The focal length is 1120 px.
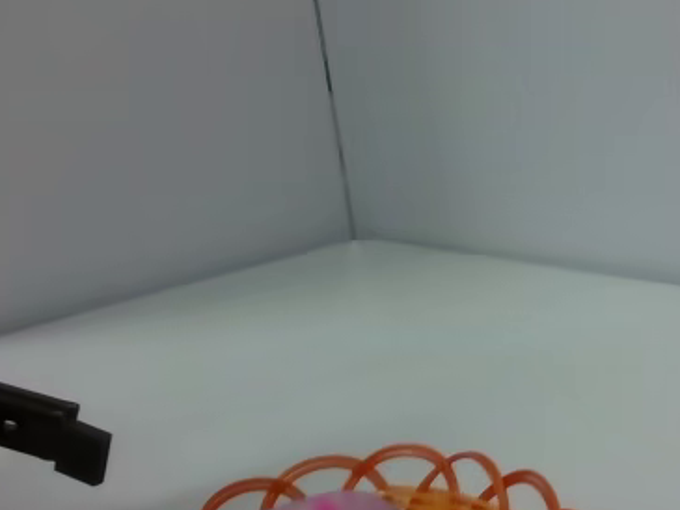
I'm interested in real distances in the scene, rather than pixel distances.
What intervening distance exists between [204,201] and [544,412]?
0.472 meters

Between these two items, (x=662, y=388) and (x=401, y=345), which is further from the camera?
(x=401, y=345)

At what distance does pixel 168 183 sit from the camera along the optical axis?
0.903 metres

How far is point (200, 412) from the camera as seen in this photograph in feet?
1.942

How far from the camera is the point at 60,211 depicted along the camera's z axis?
861mm

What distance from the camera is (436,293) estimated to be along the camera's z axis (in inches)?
29.95

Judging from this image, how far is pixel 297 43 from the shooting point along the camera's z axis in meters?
0.949

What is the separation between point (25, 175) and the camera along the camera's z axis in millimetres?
844

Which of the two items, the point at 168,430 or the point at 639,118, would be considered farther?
the point at 639,118

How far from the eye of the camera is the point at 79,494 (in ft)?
1.660

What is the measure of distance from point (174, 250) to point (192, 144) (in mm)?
86

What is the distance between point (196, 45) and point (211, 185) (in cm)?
11.1

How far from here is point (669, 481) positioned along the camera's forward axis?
42.2 centimetres

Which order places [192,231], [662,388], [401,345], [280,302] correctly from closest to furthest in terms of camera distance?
[662,388], [401,345], [280,302], [192,231]

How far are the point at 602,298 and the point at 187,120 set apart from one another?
0.384m

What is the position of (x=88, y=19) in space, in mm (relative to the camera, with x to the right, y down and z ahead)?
(-186, -175, 854)

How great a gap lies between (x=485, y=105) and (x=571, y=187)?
0.314 ft

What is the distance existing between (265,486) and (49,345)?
0.442 m

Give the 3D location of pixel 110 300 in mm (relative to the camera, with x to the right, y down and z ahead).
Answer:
(-179, 36, 889)

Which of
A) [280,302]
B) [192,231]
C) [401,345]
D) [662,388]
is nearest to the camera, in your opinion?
[662,388]

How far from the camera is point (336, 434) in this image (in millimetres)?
529

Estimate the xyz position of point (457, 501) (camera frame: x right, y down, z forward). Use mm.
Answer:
(38, 80, 362)

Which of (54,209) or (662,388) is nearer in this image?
(662,388)
